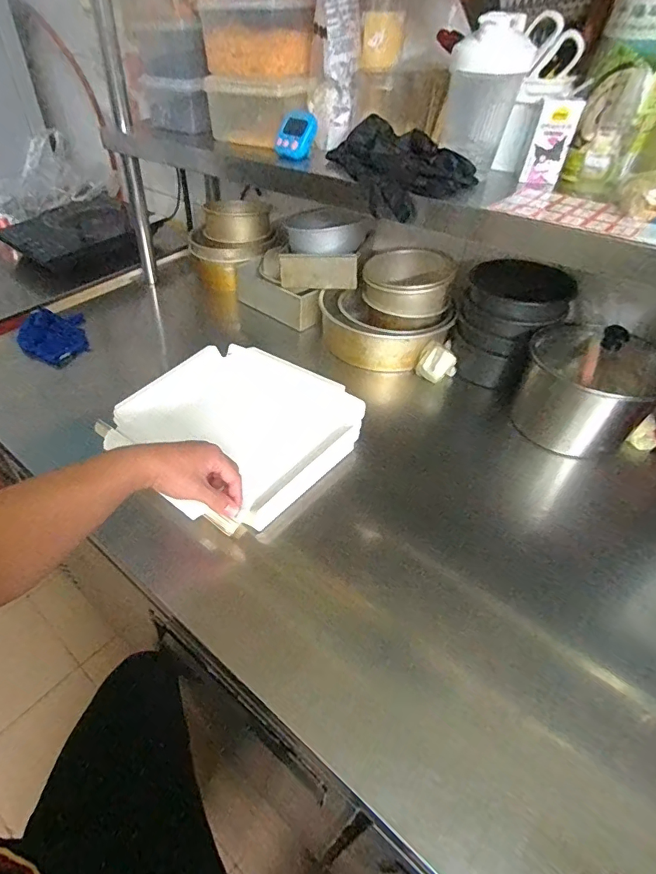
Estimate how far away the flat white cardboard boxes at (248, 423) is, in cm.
71.1
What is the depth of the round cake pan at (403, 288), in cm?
89.9
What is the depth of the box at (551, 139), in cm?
60.6
